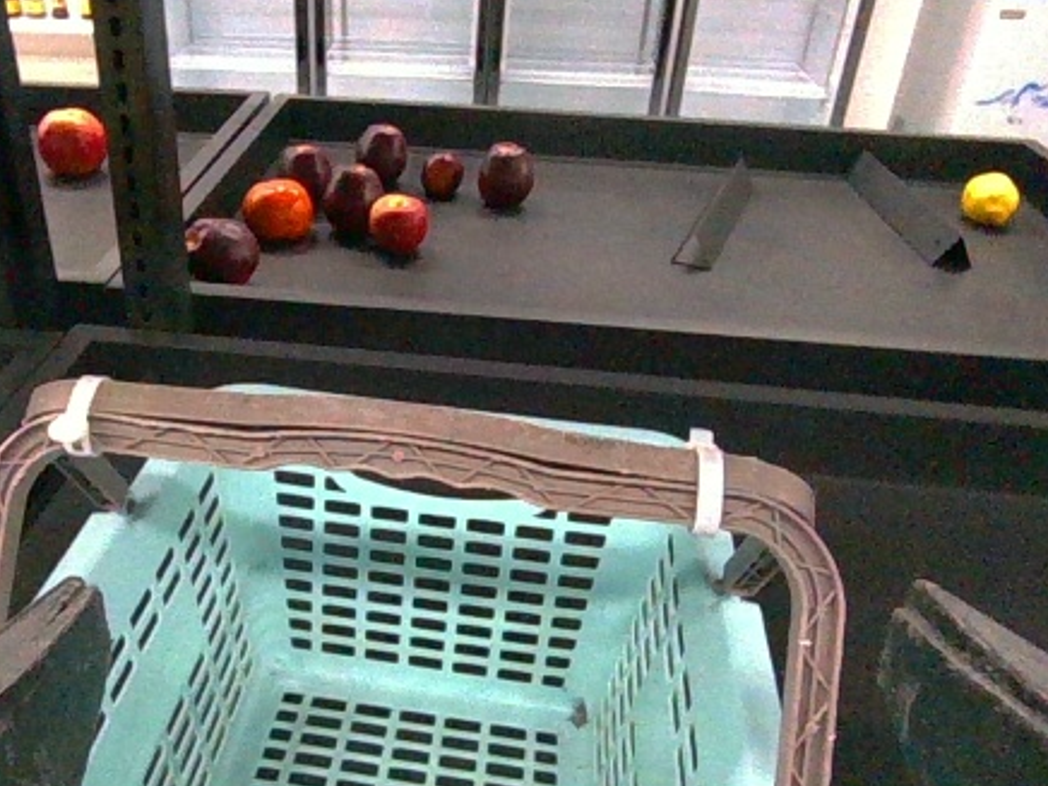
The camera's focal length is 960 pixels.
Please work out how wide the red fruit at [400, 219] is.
0.08 m
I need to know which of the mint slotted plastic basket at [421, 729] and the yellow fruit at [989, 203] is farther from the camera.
The yellow fruit
